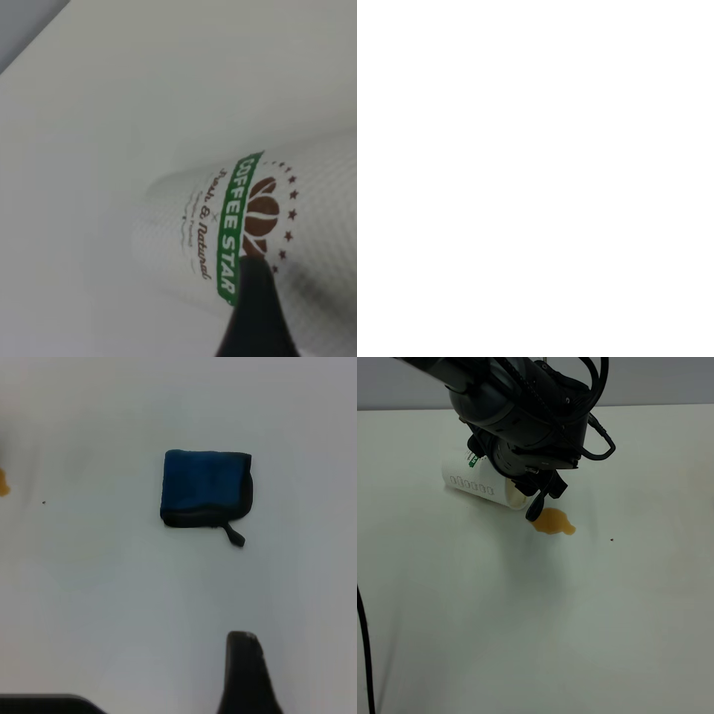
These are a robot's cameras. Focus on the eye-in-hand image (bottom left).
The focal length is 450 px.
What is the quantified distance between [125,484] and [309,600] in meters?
0.272

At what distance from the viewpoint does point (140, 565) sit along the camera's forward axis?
0.536 meters

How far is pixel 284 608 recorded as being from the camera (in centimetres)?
50.6

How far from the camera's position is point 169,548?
548mm

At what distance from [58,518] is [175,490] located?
0.503 ft

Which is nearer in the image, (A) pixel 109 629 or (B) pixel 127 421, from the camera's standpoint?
(A) pixel 109 629

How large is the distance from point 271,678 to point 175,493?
243 millimetres

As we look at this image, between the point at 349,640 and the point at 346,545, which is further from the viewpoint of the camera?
the point at 346,545

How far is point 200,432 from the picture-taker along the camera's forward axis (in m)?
0.645

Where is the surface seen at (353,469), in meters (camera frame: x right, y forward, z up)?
(0.227, 0.605, 0.086)

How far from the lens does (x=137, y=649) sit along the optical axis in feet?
1.583

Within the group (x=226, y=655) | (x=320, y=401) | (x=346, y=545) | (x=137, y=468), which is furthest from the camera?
(x=320, y=401)

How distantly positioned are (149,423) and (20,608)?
31.8 centimetres

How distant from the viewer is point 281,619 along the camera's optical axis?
49.9 centimetres

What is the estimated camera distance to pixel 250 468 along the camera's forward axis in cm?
59.7

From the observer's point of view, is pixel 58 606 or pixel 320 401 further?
pixel 320 401

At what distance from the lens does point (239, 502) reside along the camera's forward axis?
0.559 meters

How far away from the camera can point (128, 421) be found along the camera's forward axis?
0.659m

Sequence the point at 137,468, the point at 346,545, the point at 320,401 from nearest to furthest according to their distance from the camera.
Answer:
the point at 346,545, the point at 137,468, the point at 320,401

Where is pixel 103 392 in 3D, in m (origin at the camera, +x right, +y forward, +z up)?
(-0.114, 0.692, 0.219)

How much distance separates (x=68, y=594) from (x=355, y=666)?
0.317 metres

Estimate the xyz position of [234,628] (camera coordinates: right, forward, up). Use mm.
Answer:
(61, 494, -101)

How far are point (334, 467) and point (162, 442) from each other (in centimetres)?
23.2
